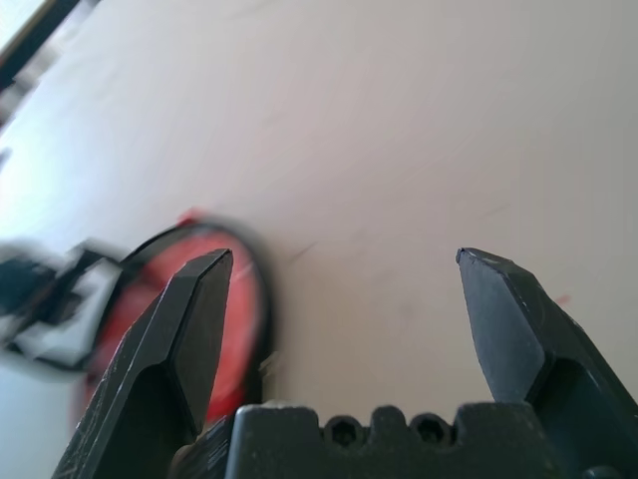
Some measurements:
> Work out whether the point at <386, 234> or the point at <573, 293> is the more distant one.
the point at <386, 234>
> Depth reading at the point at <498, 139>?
261mm
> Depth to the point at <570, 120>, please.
243mm
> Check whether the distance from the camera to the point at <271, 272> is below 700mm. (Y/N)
Y
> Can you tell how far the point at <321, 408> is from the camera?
223mm
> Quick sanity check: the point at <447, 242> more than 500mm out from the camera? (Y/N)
N
